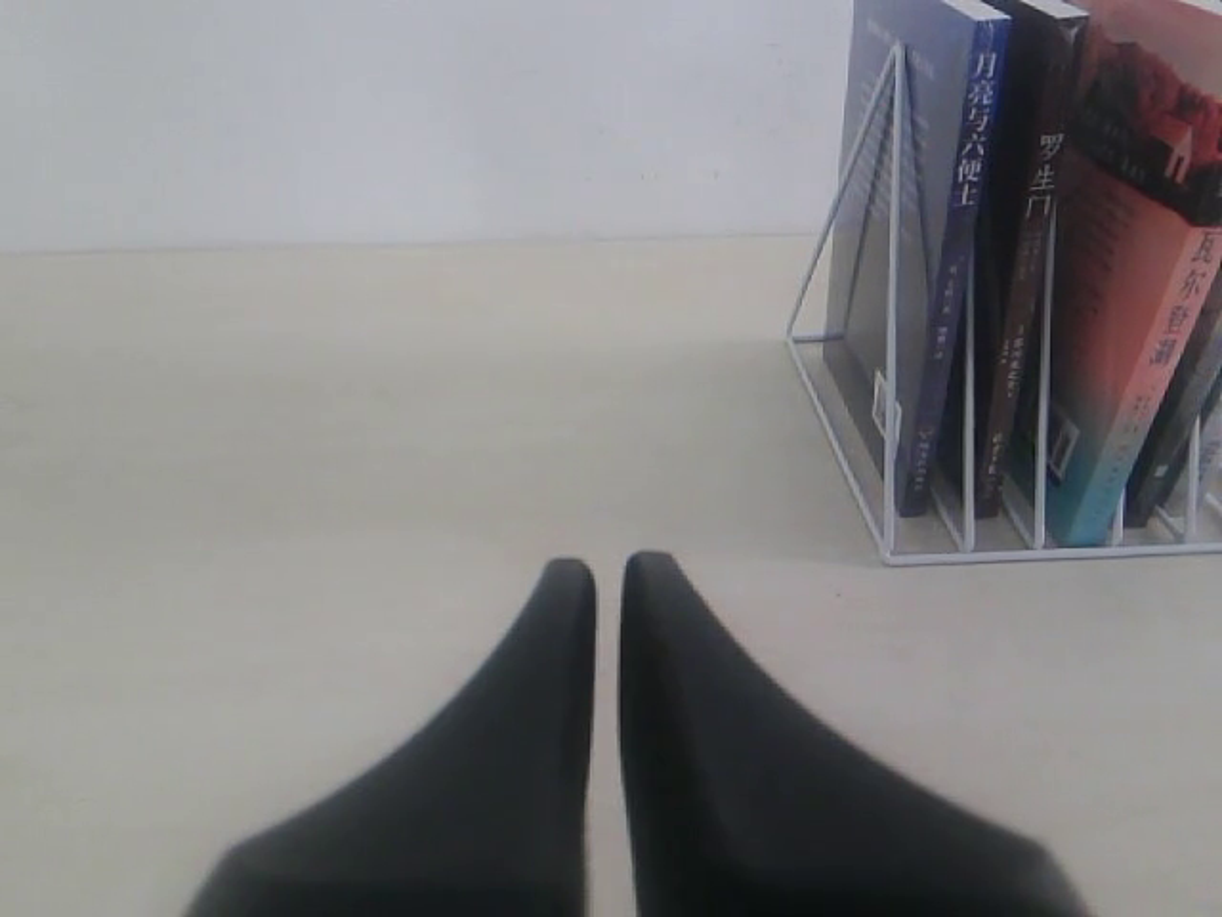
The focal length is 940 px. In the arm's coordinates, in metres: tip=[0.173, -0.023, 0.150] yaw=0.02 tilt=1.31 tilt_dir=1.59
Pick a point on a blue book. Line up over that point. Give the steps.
Blue book: pixel (949, 287)
Where the gripper would land: below the image
Error right in the image ≈ 0.135 m
Error up in the image ≈ 0.256 m
Image right, in the arm's axes = (cos(yaw), sin(yaw)) = (cos(0.02), sin(0.02)) = (1.000, 0.020)
Image up, in the arm's axes = (-sin(yaw), cos(yaw)) = (-0.020, 1.000)
Move = error right × image right + error up × image up = 0.135 × (1.000, 0.020) + 0.256 × (-0.020, 1.000) = (0.130, 0.259) m
Goal = tip + move = (0.173, -0.023) + (0.130, 0.259) = (0.303, 0.236) m
Length of the move = √(0.130² + 0.259²) = 0.290 m
Already lined up (within 0.02 m)? 0.290 ≥ 0.02, so no
